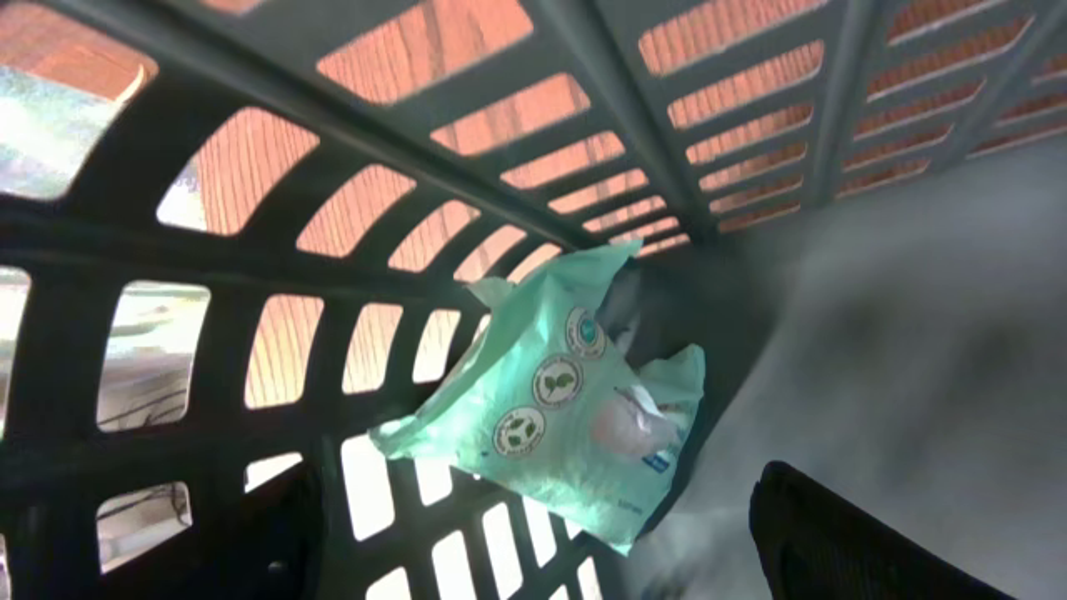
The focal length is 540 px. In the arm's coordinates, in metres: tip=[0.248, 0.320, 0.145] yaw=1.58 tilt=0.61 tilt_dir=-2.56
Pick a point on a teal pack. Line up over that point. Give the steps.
Teal pack: at (542, 417)
Going straight down, the gripper lands at: (599, 439)
Offset right in the image: about -0.010 m
Offset up in the image: about 0.007 m
Image right, in the arm's axes = (cos(yaw), sin(yaw)) = (cos(1.58), sin(1.58)) = (-0.009, 1.000)
Image up, in the arm's axes = (-sin(yaw), cos(yaw)) = (-1.000, -0.009)
Move = offset right * image right + offset up * image up = -0.010 * (-0.009, 1.000) + 0.007 * (-1.000, -0.009) = (-0.007, -0.010) m
Target = tip + move = (0.248, 0.320) + (-0.007, -0.010) = (0.241, 0.310) m
Distance to move = sqrt((-0.007)^2 + (-0.010)^2) = 0.012 m
Lined up before the move (within 0.02 m)? 0.012 < 0.02, so yes
